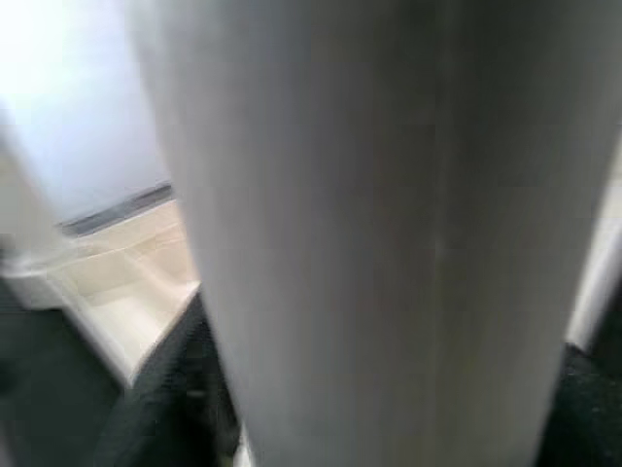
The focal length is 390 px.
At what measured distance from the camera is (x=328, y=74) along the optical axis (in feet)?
0.137

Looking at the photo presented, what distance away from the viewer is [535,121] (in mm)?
43

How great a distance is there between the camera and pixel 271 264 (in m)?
0.054

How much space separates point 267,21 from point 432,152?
0.074ft

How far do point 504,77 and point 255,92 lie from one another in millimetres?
27

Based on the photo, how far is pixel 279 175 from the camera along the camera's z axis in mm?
48

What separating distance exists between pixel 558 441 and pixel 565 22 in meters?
0.061

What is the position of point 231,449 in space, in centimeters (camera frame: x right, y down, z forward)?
(-1.4, 3.8, 6.8)

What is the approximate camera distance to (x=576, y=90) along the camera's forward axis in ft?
0.145

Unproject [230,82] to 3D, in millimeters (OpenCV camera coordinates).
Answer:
(-9, -17, 46)

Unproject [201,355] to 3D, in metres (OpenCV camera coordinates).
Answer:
(-0.018, 0.020, 0.063)

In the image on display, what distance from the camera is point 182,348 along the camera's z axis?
6.3 cm

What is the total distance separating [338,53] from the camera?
0.134ft

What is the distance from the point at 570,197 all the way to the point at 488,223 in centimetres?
1.3

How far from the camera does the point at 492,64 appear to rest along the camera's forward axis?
0.041 metres

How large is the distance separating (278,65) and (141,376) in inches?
2.02

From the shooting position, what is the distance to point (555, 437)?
6.3cm

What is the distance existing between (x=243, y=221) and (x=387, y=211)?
20mm
